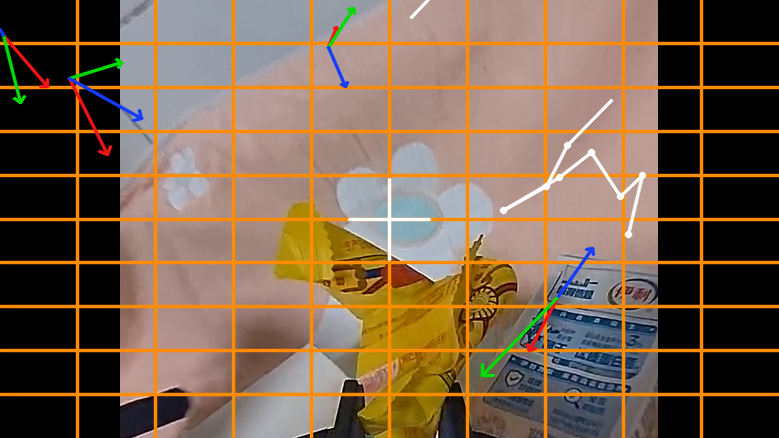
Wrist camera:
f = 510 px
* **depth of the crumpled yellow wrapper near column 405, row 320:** 13.8 centimeters.
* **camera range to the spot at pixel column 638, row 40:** 23.4 centimeters.
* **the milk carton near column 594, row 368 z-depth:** 16.5 centimeters.
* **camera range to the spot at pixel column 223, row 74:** 29.7 centimeters.
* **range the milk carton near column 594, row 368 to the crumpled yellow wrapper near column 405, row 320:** 7.9 centimeters.
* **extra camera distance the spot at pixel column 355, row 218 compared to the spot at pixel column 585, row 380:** 15.3 centimeters.
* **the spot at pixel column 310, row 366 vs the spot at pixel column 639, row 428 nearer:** The spot at pixel column 639, row 428.
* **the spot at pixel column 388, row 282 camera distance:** 14.9 centimeters.
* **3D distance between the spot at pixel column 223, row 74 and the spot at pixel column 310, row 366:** 18.6 centimeters.
